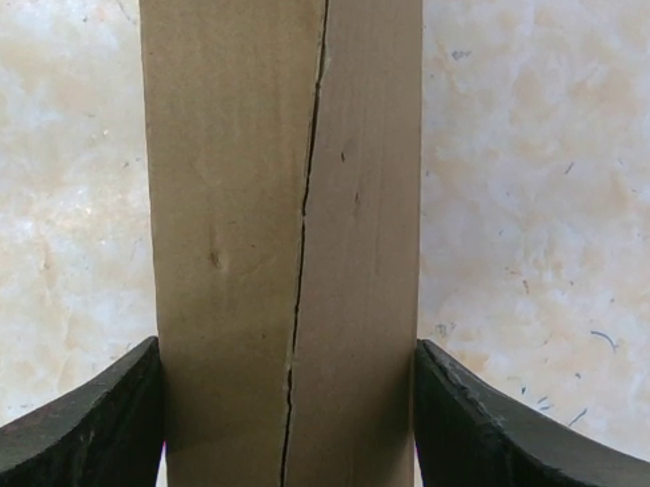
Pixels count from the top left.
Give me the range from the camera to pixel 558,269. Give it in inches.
13.4 inches

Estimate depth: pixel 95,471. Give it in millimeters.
87 millimeters

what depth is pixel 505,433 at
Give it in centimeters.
8.7 centimeters

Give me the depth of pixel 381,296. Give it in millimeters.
132 millimeters

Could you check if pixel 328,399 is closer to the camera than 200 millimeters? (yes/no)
yes

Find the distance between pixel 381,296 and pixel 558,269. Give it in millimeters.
242 millimeters

